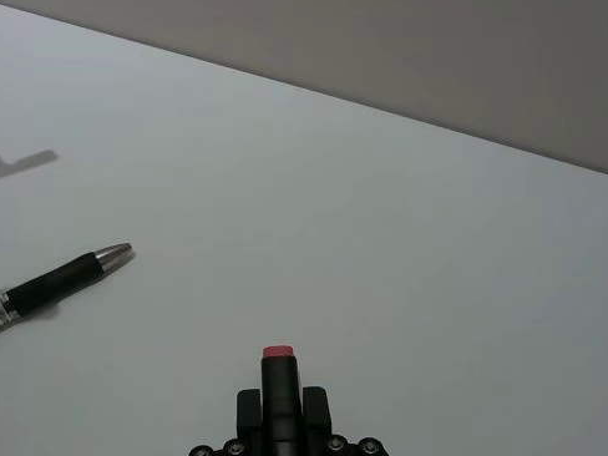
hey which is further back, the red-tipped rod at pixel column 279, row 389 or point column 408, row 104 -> The more distant is point column 408, row 104.
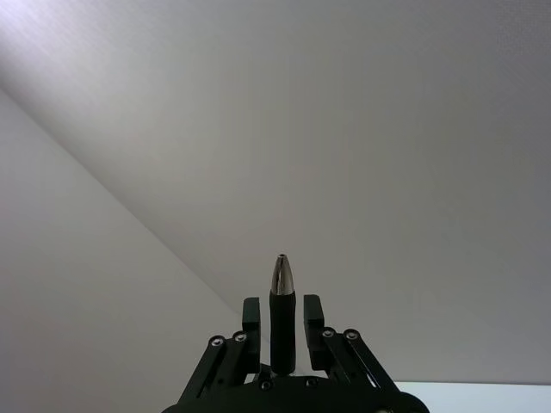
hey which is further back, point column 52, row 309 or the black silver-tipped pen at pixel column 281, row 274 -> The more distant is point column 52, row 309.
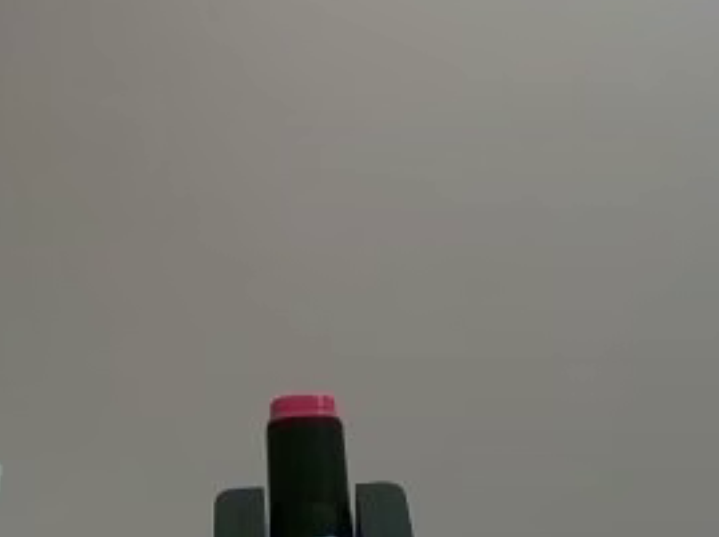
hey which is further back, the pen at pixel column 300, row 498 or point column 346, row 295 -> The more distant is point column 346, row 295.
